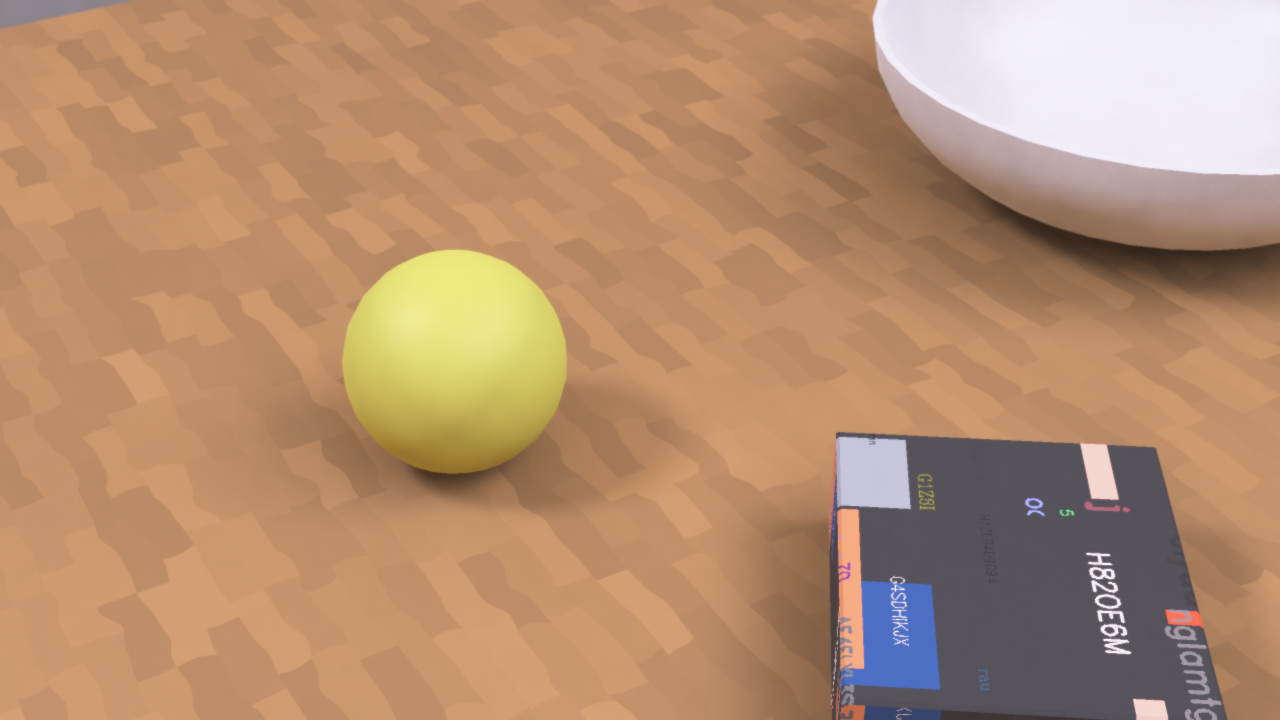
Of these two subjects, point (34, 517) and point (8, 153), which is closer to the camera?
point (34, 517)

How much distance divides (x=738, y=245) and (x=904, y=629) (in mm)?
210

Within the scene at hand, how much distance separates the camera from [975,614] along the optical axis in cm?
38.5

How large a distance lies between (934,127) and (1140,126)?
0.12m

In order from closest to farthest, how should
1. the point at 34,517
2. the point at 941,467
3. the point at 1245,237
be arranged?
the point at 941,467, the point at 34,517, the point at 1245,237

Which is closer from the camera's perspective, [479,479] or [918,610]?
[918,610]

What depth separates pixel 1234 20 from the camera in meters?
0.65

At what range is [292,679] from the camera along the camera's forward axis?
1.339 feet

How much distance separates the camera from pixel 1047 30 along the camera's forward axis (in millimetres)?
653

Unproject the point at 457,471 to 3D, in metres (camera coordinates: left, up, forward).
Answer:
(0.046, -0.028, 0.456)

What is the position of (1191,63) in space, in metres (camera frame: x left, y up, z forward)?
(-0.196, 0.105, 0.646)

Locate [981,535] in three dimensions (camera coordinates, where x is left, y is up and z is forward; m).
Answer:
(-0.076, -0.039, 0.406)

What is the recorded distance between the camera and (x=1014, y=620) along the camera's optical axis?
383mm

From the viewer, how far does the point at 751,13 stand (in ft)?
2.35

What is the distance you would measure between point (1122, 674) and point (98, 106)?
43.0cm

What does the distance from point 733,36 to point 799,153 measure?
0.10 metres

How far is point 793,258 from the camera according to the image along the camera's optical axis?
1.841ft

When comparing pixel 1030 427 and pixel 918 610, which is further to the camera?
pixel 1030 427

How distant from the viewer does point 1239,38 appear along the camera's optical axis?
0.64 metres

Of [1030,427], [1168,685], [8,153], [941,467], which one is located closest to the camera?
[1168,685]

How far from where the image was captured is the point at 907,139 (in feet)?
2.06

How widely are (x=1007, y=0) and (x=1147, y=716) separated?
352 millimetres

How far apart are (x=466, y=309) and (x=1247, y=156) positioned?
30.4cm
